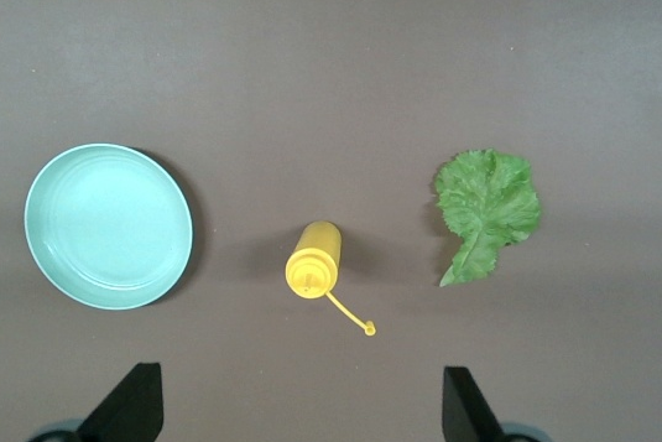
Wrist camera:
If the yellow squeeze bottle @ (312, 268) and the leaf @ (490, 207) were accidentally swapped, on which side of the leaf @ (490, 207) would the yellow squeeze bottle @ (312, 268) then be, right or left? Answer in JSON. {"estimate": "right"}
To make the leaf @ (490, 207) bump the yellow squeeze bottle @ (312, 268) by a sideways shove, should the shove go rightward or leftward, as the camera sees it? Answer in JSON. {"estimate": "leftward"}
